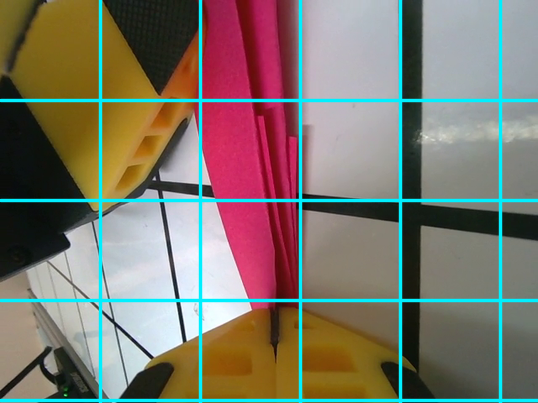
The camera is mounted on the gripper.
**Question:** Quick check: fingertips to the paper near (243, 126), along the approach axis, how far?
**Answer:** 0.013 m.

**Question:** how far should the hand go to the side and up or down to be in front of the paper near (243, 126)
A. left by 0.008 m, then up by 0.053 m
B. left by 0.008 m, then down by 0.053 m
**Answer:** A

